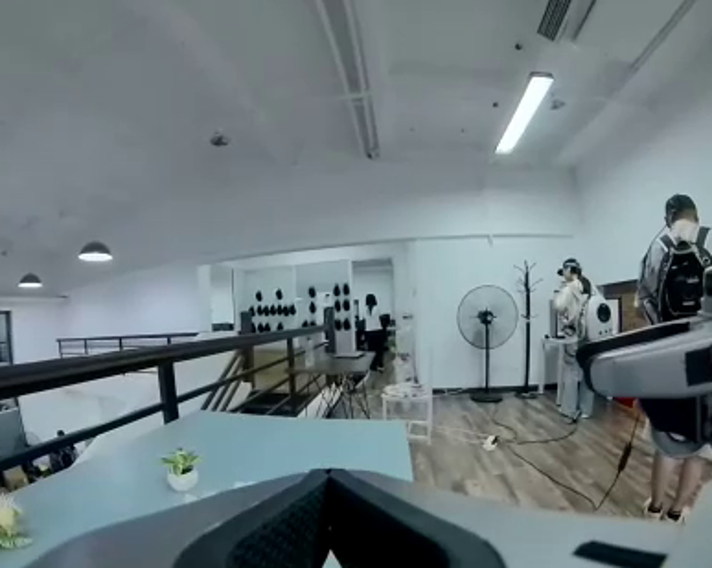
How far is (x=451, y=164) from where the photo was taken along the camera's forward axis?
367.6 centimetres

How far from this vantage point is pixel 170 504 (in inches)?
13.08

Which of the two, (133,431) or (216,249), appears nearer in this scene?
(133,431)

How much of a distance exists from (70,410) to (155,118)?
5.543 m

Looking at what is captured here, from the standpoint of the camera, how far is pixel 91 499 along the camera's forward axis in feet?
0.939

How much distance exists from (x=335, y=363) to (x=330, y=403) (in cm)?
106.9

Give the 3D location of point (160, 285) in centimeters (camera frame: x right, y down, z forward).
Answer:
(-338.1, -6.7, 419.1)

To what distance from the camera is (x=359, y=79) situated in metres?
2.403

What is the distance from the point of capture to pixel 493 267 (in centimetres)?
349.0

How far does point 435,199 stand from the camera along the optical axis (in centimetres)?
365.6

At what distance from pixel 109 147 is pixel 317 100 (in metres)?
2.805

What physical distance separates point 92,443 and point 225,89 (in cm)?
350.3

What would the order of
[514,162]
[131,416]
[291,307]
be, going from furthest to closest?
[291,307] → [514,162] → [131,416]

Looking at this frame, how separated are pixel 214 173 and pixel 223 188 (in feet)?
1.129

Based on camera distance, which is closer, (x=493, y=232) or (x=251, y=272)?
(x=493, y=232)

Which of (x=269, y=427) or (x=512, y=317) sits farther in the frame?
(x=512, y=317)

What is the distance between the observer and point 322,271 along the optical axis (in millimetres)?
5690

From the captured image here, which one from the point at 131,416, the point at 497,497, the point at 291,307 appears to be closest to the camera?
the point at 131,416

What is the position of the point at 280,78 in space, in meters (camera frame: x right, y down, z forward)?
(-0.702, -2.127, 2.515)

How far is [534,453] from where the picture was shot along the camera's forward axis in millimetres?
1741

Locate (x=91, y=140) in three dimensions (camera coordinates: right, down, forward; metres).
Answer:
(-3.221, -1.987, 2.495)

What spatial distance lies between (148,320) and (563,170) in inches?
275.36

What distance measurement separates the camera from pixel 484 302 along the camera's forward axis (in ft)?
10.797
